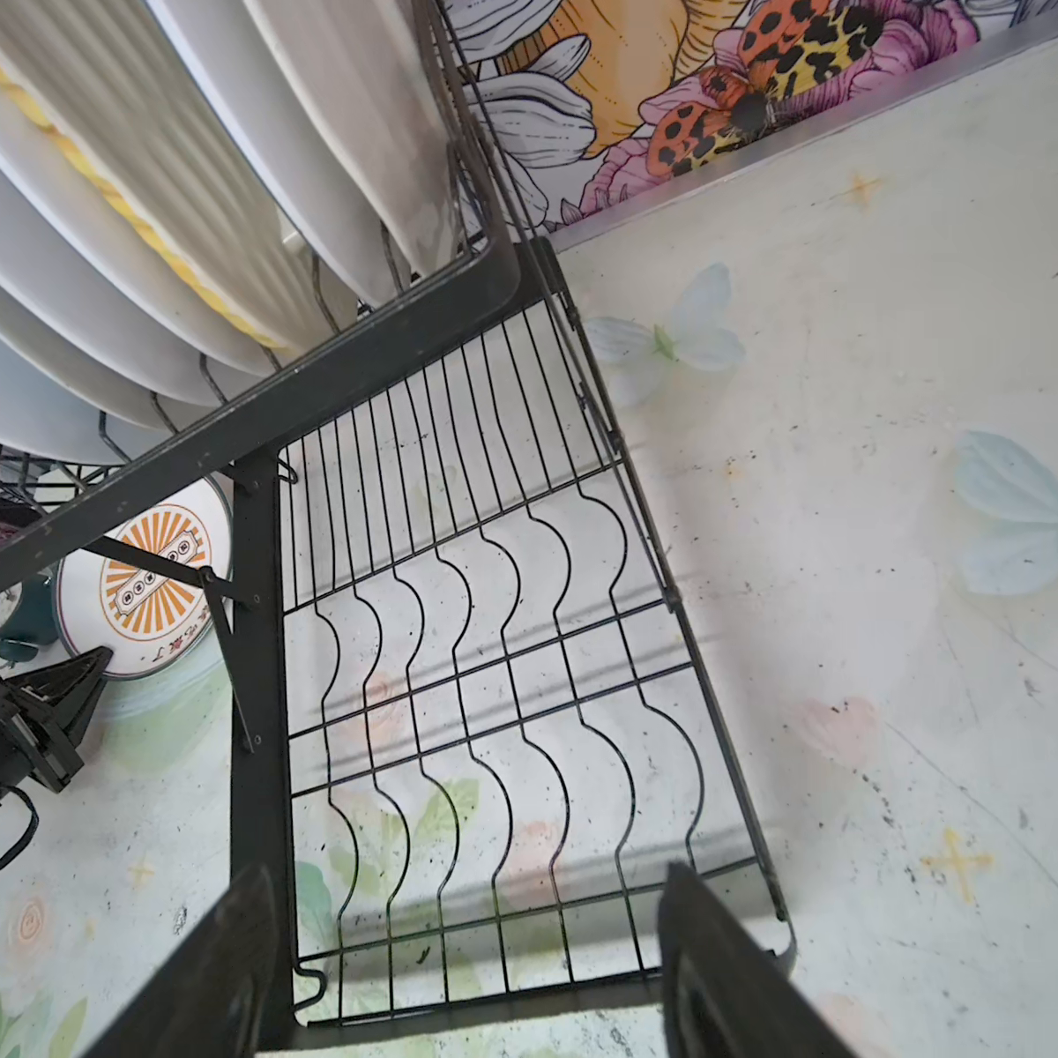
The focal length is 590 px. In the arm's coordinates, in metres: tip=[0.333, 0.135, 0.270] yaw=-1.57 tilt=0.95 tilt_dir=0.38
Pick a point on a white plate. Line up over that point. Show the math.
White plate: pixel (342, 46)
Going straight down, the gripper lands at: (686, 842)
Gap right in the picture ~ -0.010 m
Gap up in the picture ~ 0.158 m
Picture right, in the arm's axes = (cos(yaw), sin(yaw)) = (cos(-1.57), sin(-1.57)) = (0.001, -1.000)
Picture up, in the arm's axes = (-sin(yaw), cos(yaw)) = (1.000, 0.001)
Move = gap right * picture right + gap up * picture up = -0.010 * (0.001, -1.000) + 0.158 * (1.000, 0.001) = (0.158, 0.010) m
Target = tip + move = (0.333, 0.135) + (0.158, 0.010) = (0.491, 0.145) m
Distance to move = sqrt(0.158**2 + 0.010**2) = 0.158 m
Lined up before the move (within 0.02 m)? 0.158 >= 0.02, so no
